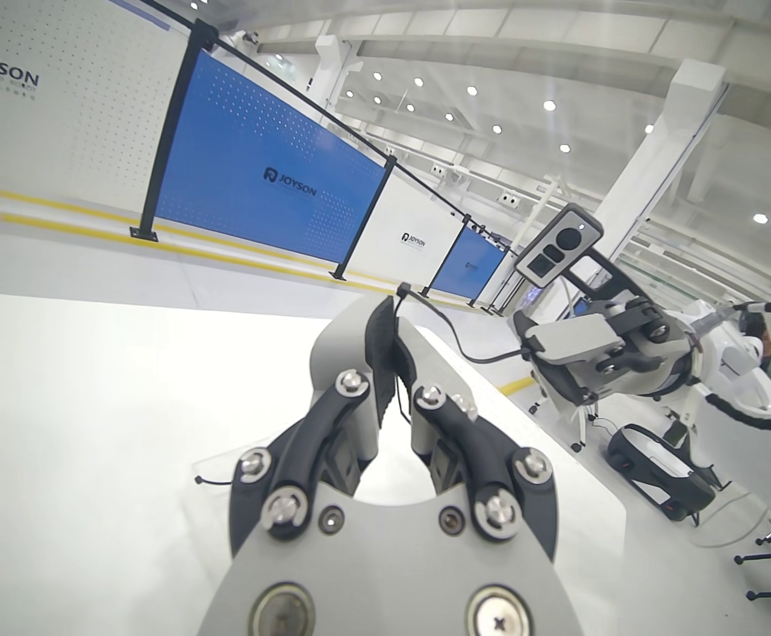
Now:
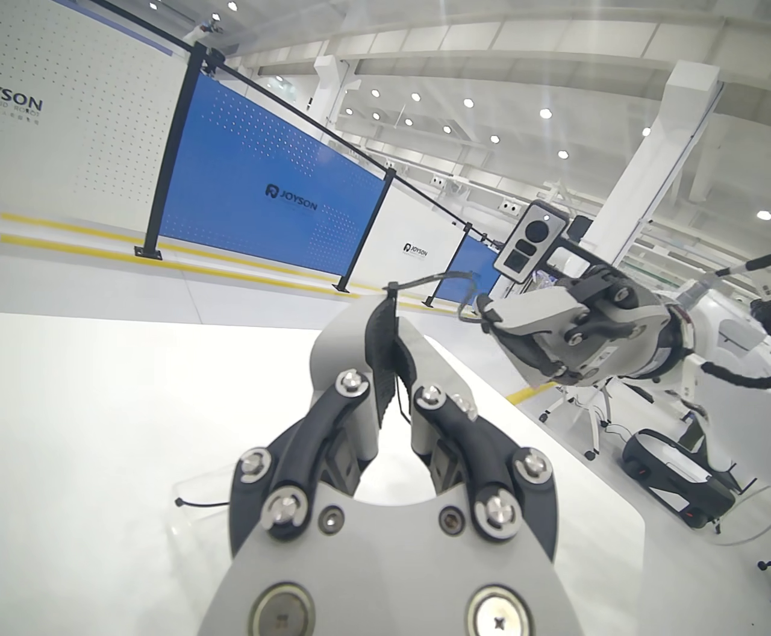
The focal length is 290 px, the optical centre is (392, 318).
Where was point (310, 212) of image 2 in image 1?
[309, 198]
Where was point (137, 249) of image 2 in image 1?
[133, 230]
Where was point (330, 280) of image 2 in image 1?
[327, 268]
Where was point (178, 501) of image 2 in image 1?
[197, 479]
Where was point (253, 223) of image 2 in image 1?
[251, 207]
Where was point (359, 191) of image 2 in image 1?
[359, 178]
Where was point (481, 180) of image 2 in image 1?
[482, 170]
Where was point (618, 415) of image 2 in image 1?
[605, 409]
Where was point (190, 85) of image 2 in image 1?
[189, 64]
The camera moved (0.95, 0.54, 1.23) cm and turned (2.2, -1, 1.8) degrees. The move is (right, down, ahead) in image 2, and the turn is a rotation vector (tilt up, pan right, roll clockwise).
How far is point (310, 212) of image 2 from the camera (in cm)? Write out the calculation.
Match in image 1: (309, 198)
Lens distortion: small
Corrected for the turn = (309, 198) rotated by (-2.2, 1, -1.8) degrees = (312, 214)
Disparity in x = 312 - 310 = 2 px, too small to triangulate
Depth ≈ 209.6 cm
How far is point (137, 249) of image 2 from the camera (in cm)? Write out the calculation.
Match in image 1: (133, 230)
Lens distortion: too large to triangulate
Depth ≈ 160.8 cm
